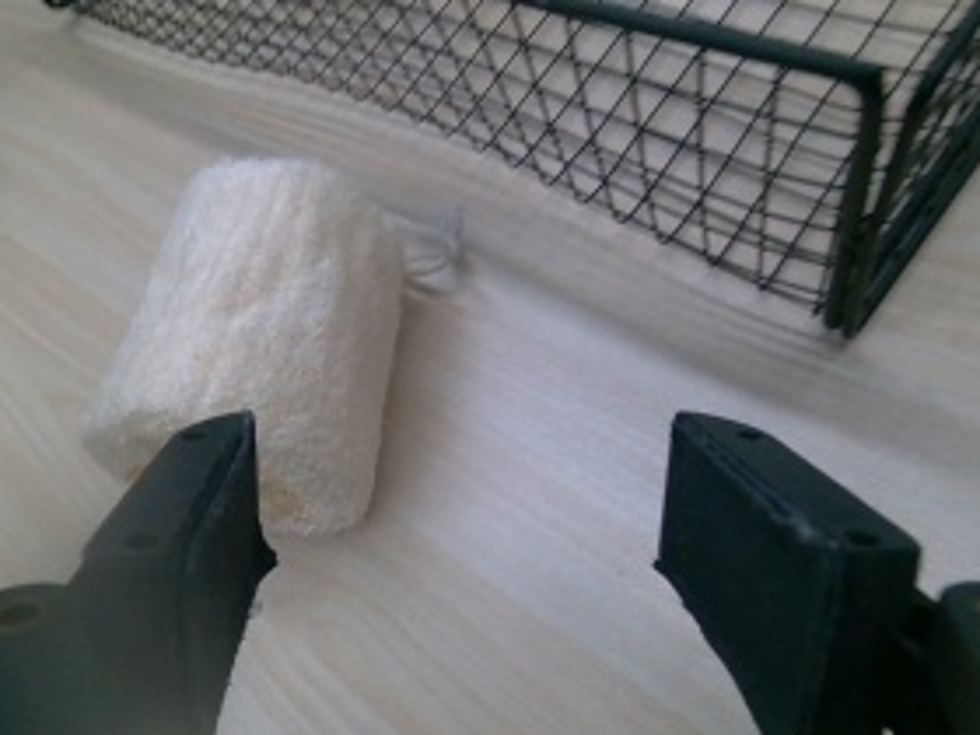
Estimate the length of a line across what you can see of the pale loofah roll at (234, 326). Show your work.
Physical span ≈ 5.7 cm
Edge pixels: (146, 296), (385, 378)
Span in the image = √((385 − 146)² + (378 − 296)²) = 253 px
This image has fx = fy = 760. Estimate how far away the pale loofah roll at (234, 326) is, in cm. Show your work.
Distance from the camera = focal length × physical span ÷ span in the image = 760 × 5.7 ÷ 253 = 17.1 cm
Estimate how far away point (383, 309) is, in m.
0.18
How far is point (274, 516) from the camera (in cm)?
19.0
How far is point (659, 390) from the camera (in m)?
0.18
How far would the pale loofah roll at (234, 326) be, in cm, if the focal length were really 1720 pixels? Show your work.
Distance from the camera = focal length × physical span ÷ span in the image = 1720 × 5.7 ÷ 253 = 38.8 cm
